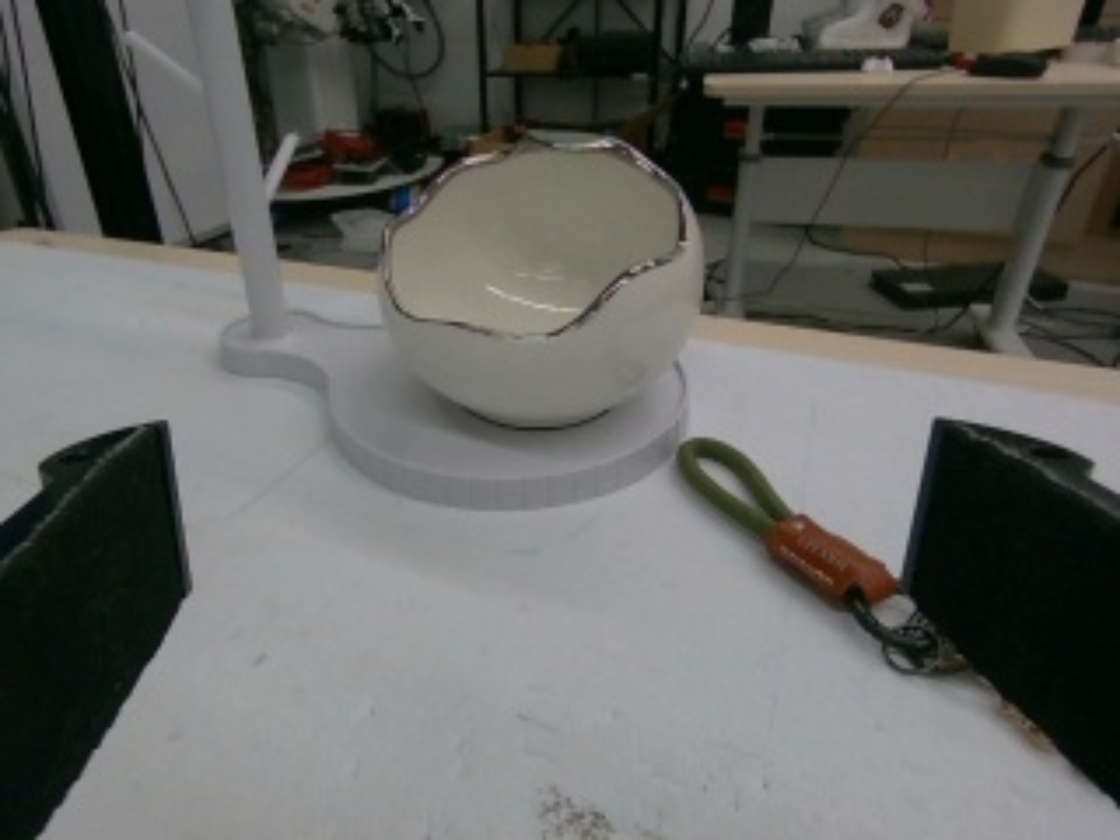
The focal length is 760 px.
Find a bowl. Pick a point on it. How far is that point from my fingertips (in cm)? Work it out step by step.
Where the fingertips would meet: at (521, 463), depth ~ 11.2 cm
Bowl: at (540, 253), depth ~ 36.1 cm
Forward = object depth - fingertip depth = 36.1 - 11.2 = 24.9 cm
Right of the fingertips ~ 2.9 cm
Down from the fingertips ~ -8.5 cm
Straight-line distance = sqrt(forward**2 + right**2 + down**2) = sqrt(24.9**2 + 2.9**2 + (-8.5)**2) = 26.5 cm
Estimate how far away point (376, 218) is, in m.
2.86
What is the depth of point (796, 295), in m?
2.07
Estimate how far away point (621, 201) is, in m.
0.32
